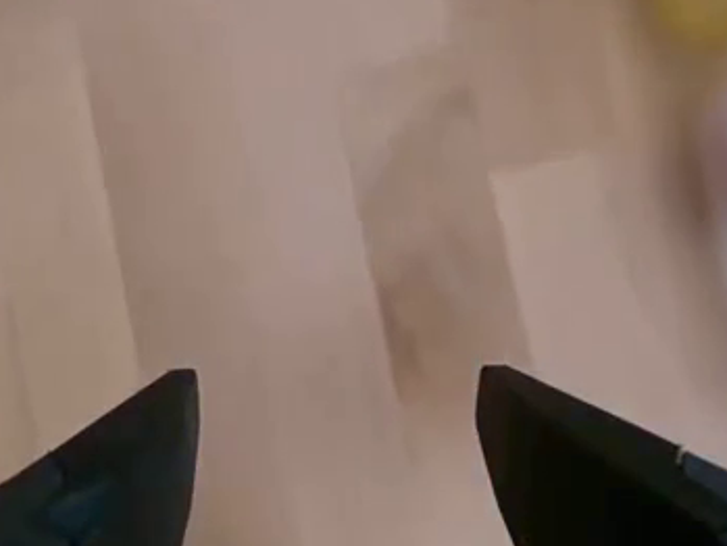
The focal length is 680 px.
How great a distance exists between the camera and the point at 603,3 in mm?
254

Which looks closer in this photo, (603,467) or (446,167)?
(603,467)

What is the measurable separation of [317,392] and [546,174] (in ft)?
0.368

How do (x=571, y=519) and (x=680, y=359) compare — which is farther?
(x=680, y=359)

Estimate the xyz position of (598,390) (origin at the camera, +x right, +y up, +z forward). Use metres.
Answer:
(0.079, -0.041, 0.243)

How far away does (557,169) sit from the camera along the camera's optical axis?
0.249 meters

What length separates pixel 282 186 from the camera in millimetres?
252

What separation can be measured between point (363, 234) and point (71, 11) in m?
0.148

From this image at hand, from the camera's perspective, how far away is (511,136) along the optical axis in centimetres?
25.1

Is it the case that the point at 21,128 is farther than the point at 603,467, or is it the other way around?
the point at 21,128

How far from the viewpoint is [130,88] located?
0.841ft

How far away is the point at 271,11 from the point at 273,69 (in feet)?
0.075

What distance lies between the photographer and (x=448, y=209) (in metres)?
0.249

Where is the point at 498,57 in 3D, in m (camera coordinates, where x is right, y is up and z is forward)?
(0.047, 0.077, 0.253)

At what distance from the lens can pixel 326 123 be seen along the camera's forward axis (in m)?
0.253

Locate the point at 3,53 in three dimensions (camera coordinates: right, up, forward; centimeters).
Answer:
(-14.6, 9.0, 25.9)

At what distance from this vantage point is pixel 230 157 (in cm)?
25.3

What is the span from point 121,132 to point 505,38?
0.147 meters

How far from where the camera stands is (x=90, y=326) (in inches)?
9.81

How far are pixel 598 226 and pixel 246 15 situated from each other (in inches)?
5.91

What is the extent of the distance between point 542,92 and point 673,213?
0.061 m
